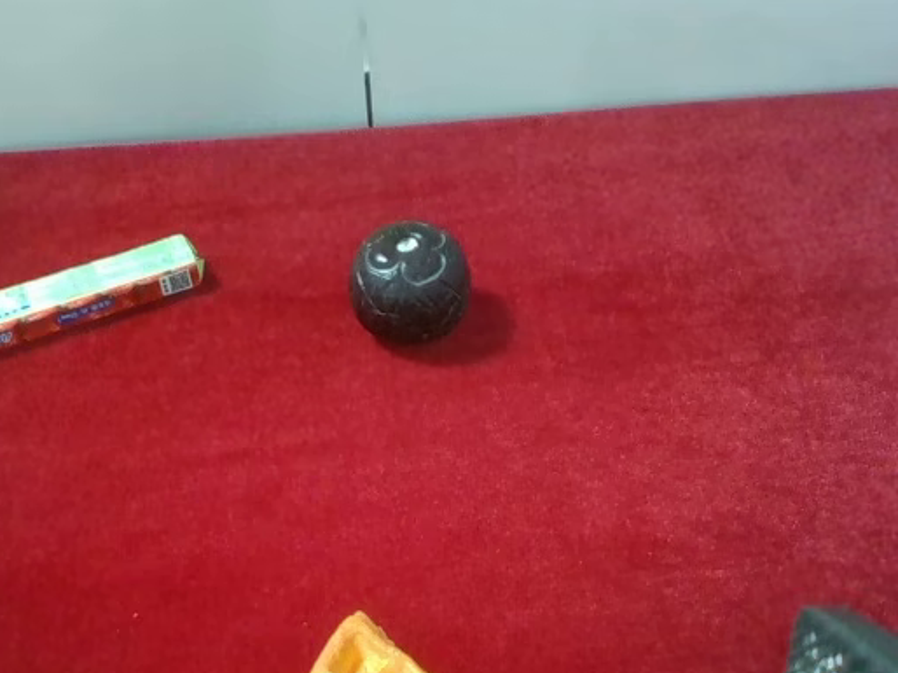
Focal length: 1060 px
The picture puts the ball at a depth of 49.5 centimetres.
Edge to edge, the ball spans 5.8 centimetres.
